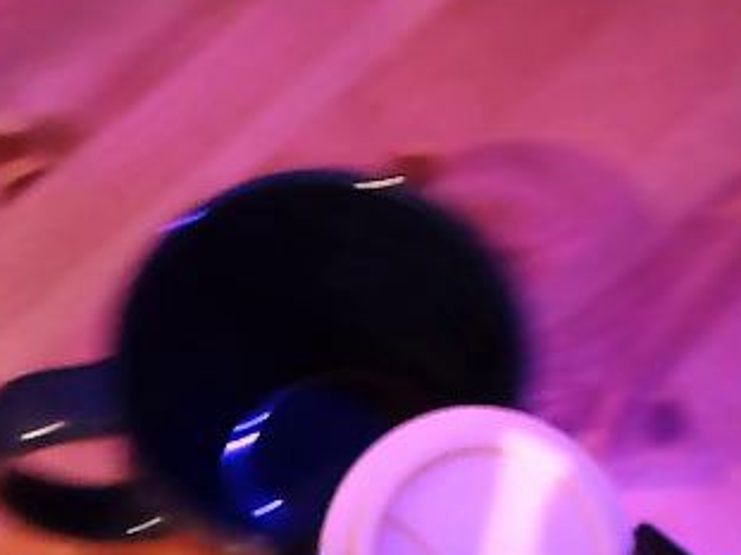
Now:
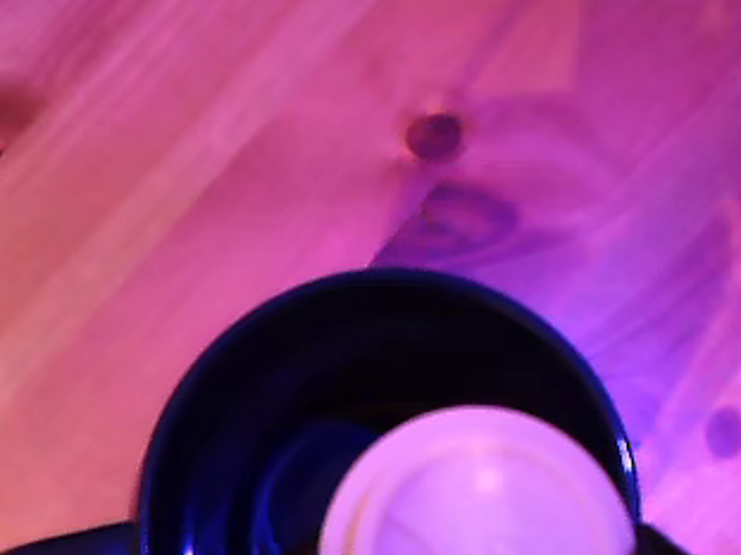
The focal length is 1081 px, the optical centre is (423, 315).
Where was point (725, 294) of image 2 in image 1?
[667, 305]
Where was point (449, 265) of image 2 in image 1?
hidden
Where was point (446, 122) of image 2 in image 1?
[426, 160]
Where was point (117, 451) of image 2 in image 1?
hidden
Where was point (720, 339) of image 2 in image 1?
[663, 342]
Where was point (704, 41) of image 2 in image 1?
[651, 106]
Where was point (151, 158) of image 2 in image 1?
[171, 180]
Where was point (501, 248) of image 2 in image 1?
hidden
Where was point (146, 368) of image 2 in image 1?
hidden
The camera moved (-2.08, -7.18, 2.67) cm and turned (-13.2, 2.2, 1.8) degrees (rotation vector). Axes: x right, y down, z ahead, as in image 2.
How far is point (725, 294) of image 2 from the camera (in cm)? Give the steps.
Same point in image 1: (667, 305)
Lens distortion: small
Corrected for the turn = (667, 305) rotated by (13.2, -2.2, -1.8) degrees = (626, 45)
Disparity in y = 45 − 294 = -249 px
Pixels from centre = 45 − 315 = -270 px
Depth = (focal length × move down − pixels from centre × move ahead) ÷ disparity = (1081 × (-7.18) − (-270) × 2.67) ÷ (-249) = (-7761.58 − (-720.9)) ÷ (-249) = -7040.68 ÷ (-249) = 28.3 cm
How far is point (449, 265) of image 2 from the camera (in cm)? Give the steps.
Same point in image 1: hidden, so can't triangulate
Estimated depth ≈ 28.1 cm
